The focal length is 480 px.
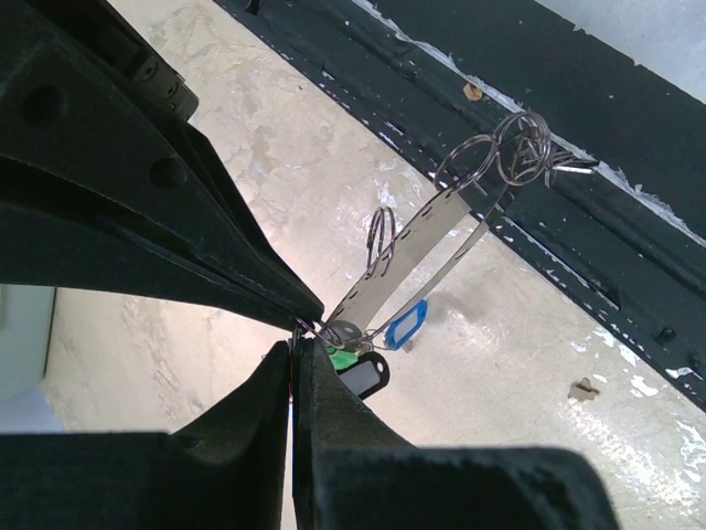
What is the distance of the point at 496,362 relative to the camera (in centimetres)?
31.0

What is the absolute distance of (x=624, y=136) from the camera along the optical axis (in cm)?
24.5

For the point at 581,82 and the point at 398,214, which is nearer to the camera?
the point at 581,82

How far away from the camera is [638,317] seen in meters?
0.260

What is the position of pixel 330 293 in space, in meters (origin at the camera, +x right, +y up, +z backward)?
(-0.018, -0.022, -0.377)

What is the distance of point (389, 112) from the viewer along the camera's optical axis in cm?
31.9

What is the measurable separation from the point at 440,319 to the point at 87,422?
0.608 metres

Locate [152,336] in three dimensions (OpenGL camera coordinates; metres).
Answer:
(-0.233, -0.083, -0.536)

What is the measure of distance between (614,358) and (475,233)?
0.103 metres

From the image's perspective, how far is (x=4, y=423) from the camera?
0.735 metres

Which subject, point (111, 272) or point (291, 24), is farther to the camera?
point (291, 24)

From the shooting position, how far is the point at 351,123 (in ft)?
1.117

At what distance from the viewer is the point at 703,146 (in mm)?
229

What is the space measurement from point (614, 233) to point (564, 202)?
0.099 ft

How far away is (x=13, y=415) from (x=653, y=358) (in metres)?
0.897

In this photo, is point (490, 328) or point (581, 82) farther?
point (490, 328)

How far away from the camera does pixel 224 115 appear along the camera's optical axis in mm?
411

